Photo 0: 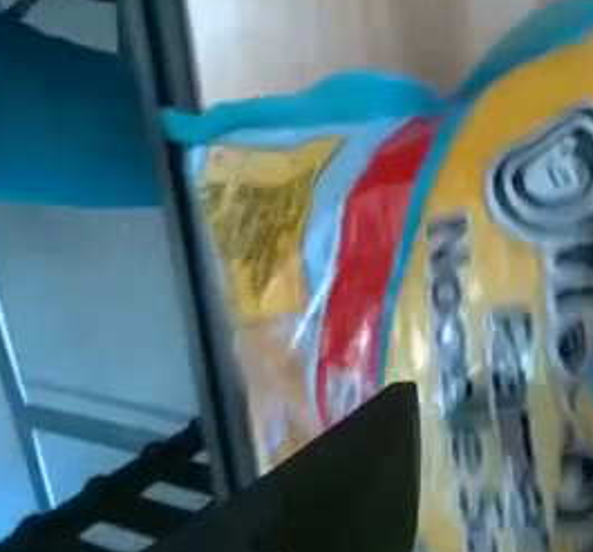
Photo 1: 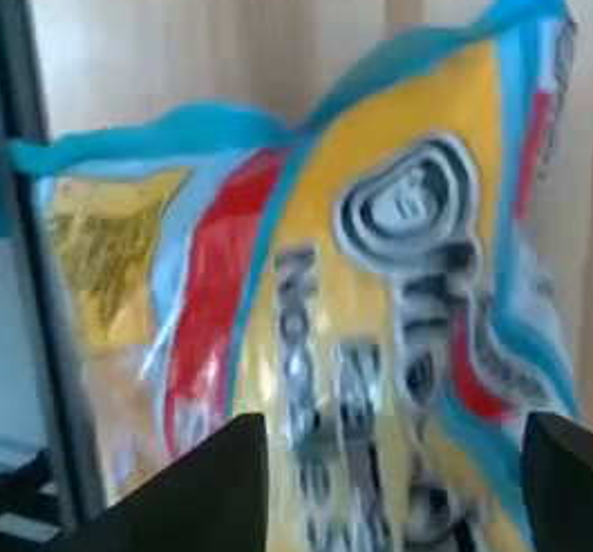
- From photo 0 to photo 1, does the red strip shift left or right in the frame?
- Left
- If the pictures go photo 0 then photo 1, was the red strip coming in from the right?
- Yes
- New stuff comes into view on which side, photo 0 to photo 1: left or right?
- Right
